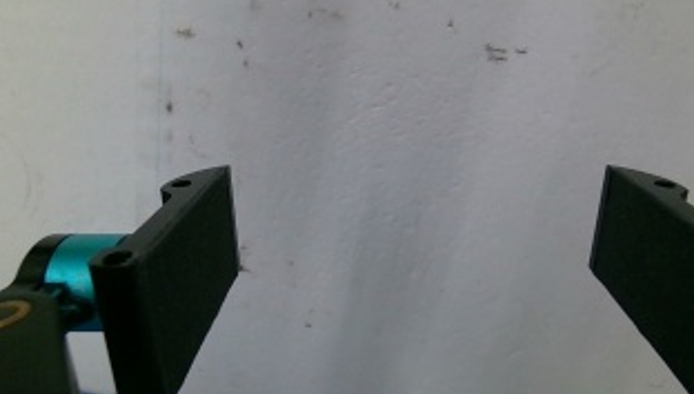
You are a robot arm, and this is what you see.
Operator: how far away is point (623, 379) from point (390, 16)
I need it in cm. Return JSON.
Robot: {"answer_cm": 19.0}
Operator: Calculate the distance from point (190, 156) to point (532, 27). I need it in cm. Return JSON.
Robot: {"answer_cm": 15.2}
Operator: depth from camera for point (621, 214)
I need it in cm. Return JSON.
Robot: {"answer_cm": 9.4}
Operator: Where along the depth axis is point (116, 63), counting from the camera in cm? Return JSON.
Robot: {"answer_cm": 20.8}
